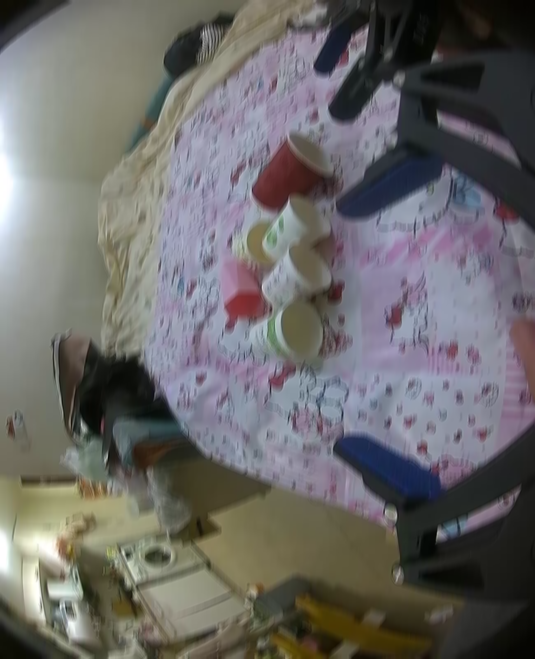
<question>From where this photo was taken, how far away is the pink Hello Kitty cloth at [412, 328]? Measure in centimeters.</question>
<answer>23.3cm</answer>
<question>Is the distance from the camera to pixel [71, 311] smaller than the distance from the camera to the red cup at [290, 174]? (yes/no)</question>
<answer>no</answer>
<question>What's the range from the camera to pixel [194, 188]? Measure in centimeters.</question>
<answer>64.5cm</answer>
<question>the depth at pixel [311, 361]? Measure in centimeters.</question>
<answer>33.7cm</answer>
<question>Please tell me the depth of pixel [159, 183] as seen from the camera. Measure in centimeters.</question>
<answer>101.2cm</answer>
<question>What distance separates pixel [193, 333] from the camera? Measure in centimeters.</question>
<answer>57.0cm</answer>
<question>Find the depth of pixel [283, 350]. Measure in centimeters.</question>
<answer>30.4cm</answer>
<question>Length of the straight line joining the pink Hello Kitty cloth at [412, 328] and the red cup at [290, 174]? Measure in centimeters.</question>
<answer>25.8cm</answer>
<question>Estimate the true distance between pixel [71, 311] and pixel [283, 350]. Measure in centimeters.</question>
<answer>160.6cm</answer>
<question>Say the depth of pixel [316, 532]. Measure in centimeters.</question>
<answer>85.3cm</answer>
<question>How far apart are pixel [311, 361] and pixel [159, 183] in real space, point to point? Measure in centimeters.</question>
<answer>116.0cm</answer>
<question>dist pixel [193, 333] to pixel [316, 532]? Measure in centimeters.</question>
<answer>103.7cm</answer>
